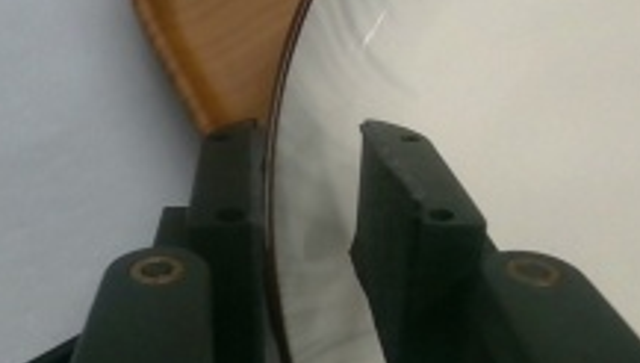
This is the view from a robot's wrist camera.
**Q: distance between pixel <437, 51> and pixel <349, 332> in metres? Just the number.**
0.059

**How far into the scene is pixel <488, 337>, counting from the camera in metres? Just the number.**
0.070

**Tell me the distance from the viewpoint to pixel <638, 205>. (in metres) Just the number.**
0.141

